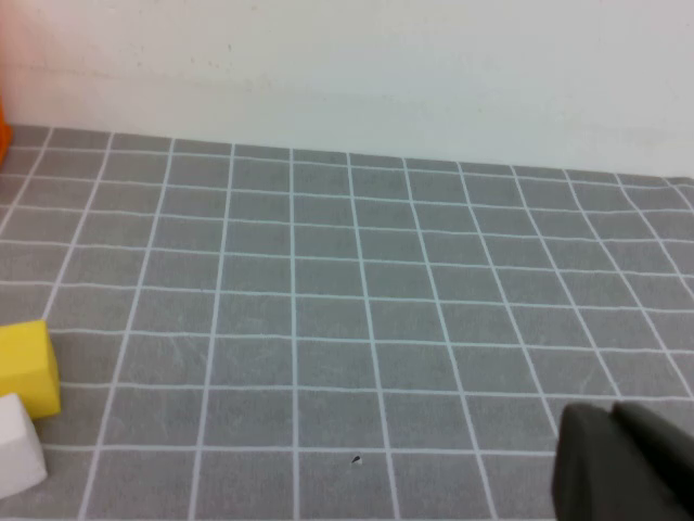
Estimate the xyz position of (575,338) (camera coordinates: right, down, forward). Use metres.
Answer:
(0.155, 0.043, 0.446)

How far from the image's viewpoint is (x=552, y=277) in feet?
1.615

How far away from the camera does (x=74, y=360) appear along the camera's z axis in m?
0.370

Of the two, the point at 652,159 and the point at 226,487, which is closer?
the point at 226,487

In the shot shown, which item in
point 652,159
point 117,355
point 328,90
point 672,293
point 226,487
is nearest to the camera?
point 226,487

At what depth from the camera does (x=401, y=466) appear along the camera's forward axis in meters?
0.349

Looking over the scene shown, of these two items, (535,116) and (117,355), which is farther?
(535,116)

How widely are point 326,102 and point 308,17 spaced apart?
71 millimetres

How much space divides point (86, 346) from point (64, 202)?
0.146m

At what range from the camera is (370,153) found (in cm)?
58.6

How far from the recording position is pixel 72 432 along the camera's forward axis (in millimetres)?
336

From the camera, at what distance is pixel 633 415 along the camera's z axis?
108 mm

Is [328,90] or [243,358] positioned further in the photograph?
[328,90]

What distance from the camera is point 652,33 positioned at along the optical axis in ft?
1.743

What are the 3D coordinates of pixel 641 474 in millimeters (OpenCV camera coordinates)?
(40, 27, 90)

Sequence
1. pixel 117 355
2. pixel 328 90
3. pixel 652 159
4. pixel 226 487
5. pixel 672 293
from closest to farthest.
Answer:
pixel 226 487 < pixel 117 355 < pixel 672 293 < pixel 328 90 < pixel 652 159

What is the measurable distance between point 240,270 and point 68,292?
107 millimetres

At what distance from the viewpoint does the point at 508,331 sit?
0.440 metres

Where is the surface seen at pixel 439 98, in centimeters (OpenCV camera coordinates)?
(8.0, -14.9, 55.6)

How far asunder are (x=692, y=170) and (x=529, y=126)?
17.3 centimetres

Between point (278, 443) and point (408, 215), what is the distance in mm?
239

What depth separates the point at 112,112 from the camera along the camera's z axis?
547 millimetres

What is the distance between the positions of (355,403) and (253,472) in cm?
7.2
